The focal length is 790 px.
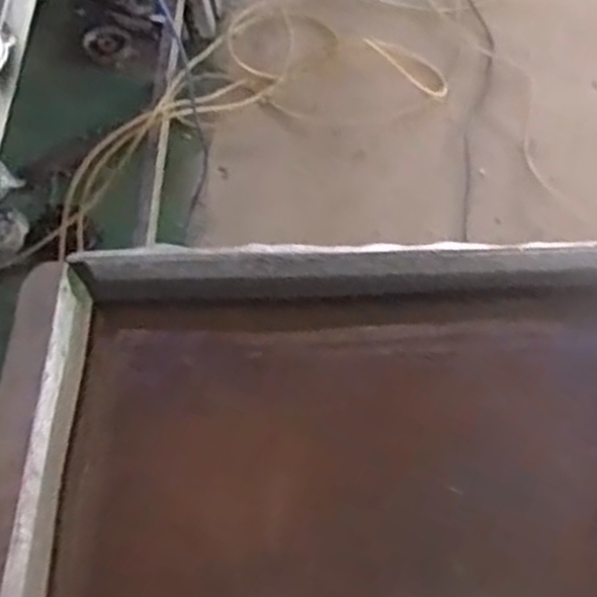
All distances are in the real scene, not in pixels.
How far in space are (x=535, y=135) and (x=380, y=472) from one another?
1.426 m

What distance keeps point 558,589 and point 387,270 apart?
0.408 metres

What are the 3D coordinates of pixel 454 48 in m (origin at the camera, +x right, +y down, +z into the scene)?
(0.464, -0.707, 2.333)

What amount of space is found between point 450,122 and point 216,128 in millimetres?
609

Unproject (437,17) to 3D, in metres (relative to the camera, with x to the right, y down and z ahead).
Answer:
(0.424, -0.806, 2.396)

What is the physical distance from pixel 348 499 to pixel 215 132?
4.720 ft

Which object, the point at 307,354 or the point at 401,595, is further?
the point at 307,354

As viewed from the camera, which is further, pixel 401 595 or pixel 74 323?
pixel 74 323

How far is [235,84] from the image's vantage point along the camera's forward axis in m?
2.271

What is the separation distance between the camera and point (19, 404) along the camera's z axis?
0.837 meters

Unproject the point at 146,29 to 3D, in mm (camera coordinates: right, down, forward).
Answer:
(-391, -734, 2490)

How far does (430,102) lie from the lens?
2.224 meters

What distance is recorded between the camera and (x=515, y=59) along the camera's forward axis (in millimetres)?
2263

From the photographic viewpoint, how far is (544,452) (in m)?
0.874

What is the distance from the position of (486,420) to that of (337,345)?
197 millimetres

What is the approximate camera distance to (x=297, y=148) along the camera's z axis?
218.4 cm

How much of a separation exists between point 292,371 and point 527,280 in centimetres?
29.1

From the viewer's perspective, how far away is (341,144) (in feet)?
7.173

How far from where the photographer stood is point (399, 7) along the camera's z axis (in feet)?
7.956

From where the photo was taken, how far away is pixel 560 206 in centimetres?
188.6
